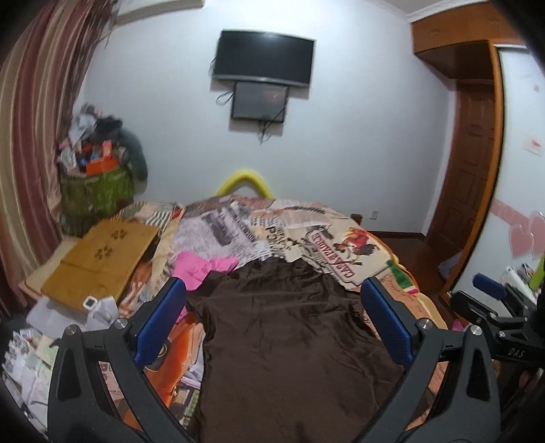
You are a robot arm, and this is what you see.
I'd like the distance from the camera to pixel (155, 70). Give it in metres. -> About 1.17 metres
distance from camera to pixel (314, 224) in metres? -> About 0.85 metres
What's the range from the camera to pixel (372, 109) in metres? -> About 1.50 metres
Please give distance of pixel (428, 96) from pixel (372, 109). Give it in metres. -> About 0.82 metres
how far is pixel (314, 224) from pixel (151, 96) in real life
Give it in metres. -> About 1.59 metres
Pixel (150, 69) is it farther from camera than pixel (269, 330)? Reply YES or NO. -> YES
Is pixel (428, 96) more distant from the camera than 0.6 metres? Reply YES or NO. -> YES
